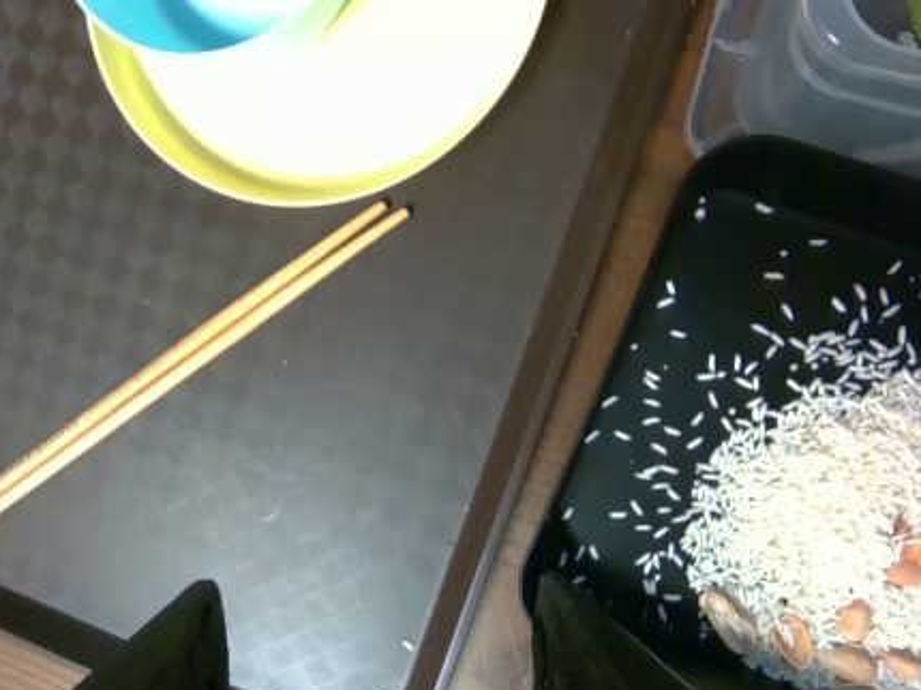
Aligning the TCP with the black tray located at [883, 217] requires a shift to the right.
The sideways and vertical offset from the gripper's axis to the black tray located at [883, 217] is 17.5 cm to the right and 2.5 cm up.
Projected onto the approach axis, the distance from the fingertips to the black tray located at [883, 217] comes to 16.7 cm.
